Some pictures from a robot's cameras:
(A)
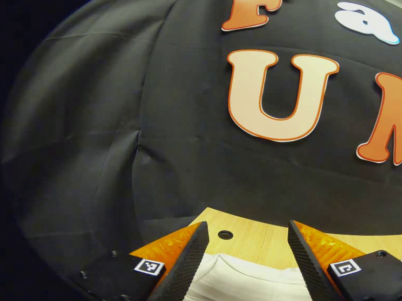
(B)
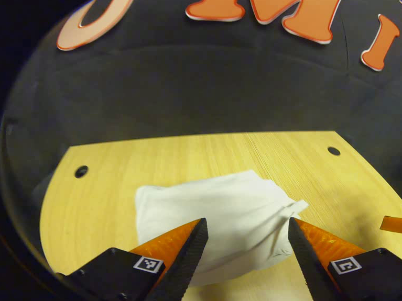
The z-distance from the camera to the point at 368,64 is 10.7 inches.
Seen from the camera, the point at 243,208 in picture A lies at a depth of 25.2 inches.
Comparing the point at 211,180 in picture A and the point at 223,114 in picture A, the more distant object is the point at 211,180 in picture A.
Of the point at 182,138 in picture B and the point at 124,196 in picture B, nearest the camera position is the point at 124,196 in picture B.
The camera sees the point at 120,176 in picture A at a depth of 23.7 inches.
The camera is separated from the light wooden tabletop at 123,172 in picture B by 17.6 inches.
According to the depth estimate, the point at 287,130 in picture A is 17.6 inches from the camera.
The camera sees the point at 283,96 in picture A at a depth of 16.7 inches.
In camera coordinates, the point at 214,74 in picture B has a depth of 15.3 inches.
